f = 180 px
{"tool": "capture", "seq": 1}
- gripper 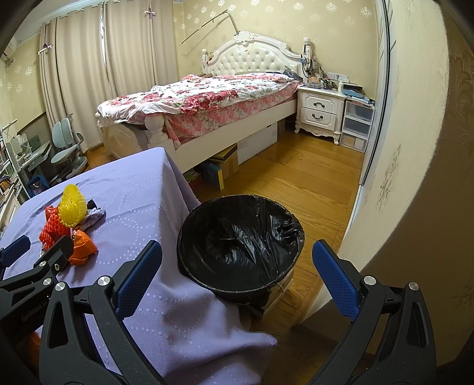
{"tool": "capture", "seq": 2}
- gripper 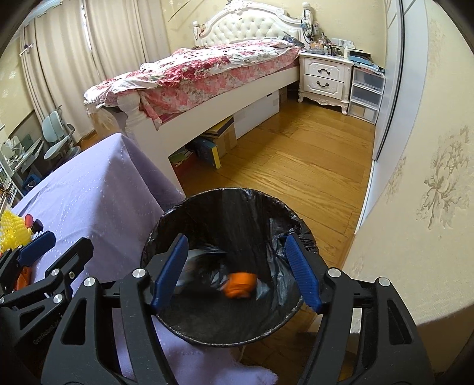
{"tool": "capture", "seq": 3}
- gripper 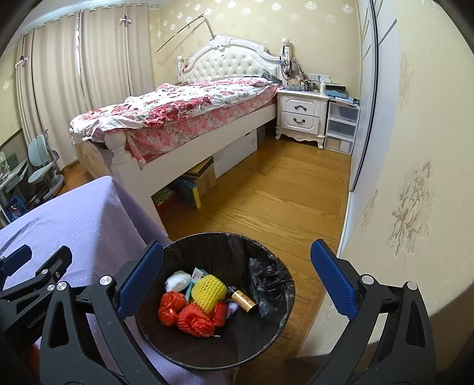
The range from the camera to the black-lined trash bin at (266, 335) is 21cm.
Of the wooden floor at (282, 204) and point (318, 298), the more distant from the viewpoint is the wooden floor at (282, 204).
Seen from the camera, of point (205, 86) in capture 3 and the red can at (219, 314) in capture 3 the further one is point (205, 86) in capture 3.
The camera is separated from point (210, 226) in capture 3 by 100cm.
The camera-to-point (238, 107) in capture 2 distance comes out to 110cm.
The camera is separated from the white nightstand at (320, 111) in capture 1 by 165cm.
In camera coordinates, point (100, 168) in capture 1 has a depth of 43cm.
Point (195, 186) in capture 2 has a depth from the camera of 103cm.
